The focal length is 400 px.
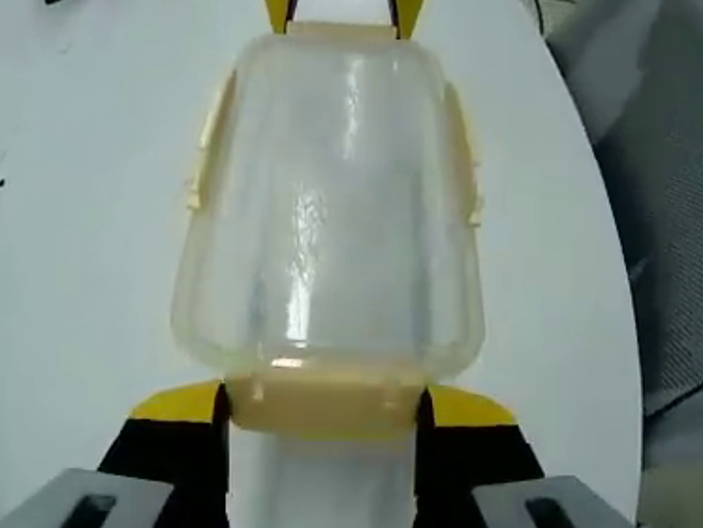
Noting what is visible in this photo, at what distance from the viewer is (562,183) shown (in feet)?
0.946

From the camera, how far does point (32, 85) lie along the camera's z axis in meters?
0.345

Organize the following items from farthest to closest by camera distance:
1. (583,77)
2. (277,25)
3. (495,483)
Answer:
(583,77) → (277,25) → (495,483)

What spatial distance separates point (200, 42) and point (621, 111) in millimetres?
448

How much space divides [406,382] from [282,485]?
147 mm

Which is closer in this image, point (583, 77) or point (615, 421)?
point (615, 421)

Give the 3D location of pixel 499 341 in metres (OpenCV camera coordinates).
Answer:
(0.096, 0.052, 0.245)

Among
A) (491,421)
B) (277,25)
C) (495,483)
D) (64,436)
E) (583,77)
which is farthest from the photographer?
(583,77)

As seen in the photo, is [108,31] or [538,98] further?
[108,31]

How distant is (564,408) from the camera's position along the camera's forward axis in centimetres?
22.7

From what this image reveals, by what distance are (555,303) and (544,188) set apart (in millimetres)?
93

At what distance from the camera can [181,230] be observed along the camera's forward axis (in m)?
0.272

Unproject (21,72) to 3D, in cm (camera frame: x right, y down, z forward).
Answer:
(-45.6, -24.5, 35.8)

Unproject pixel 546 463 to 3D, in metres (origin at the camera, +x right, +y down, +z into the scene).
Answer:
(0.126, 0.134, 0.214)

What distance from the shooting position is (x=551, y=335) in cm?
24.5

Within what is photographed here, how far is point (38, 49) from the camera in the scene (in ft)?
1.234

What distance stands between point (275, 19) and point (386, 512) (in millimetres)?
288

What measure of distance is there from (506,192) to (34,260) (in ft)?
1.286

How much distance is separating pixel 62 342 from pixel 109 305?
5.3cm

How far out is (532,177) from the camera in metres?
0.290

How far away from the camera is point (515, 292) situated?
25.7 centimetres

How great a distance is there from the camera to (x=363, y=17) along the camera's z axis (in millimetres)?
364

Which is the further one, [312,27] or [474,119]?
[474,119]
